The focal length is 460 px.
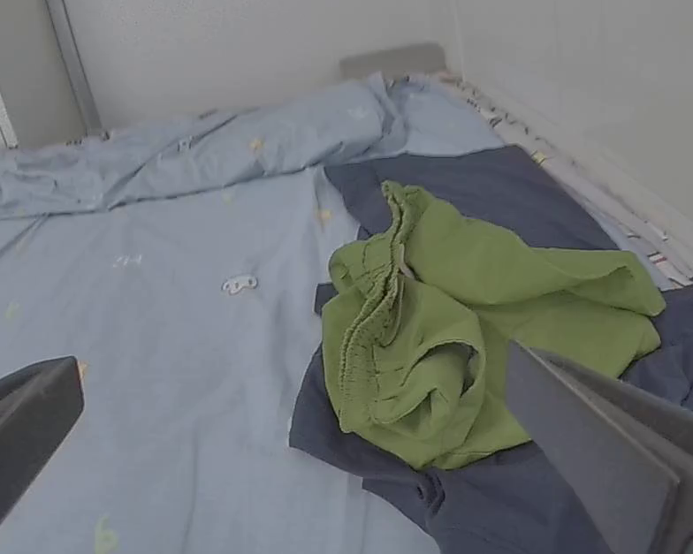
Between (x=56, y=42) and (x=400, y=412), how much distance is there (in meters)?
2.019

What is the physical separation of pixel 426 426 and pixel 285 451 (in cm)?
13.7

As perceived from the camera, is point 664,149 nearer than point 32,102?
Yes

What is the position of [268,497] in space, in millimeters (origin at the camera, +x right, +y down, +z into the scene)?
(-60, 187, 381)

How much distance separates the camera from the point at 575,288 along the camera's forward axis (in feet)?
1.368

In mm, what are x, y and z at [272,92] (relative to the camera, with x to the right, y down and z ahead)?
(-301, -755, 1770)

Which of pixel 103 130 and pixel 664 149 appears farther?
pixel 103 130

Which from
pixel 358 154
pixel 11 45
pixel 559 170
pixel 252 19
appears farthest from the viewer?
pixel 252 19

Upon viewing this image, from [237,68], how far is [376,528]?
1.778 meters

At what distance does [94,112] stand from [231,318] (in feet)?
5.620

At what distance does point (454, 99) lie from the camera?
3.479 feet

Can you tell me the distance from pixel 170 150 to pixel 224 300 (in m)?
0.506

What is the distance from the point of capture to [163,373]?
1.659 feet

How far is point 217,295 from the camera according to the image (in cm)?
60.9

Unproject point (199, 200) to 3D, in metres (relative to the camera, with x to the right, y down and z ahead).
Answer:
(-0.284, -0.141, 0.849)

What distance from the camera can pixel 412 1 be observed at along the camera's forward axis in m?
1.618

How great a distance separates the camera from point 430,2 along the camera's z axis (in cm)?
160.9

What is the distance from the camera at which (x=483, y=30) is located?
3.178 feet

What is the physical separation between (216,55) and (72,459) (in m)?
1.690

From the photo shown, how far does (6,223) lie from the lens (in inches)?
34.20

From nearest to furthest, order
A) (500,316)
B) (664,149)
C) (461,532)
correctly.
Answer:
(461,532) → (500,316) → (664,149)

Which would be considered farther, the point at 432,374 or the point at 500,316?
the point at 500,316

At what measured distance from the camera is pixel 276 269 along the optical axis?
25.21 inches
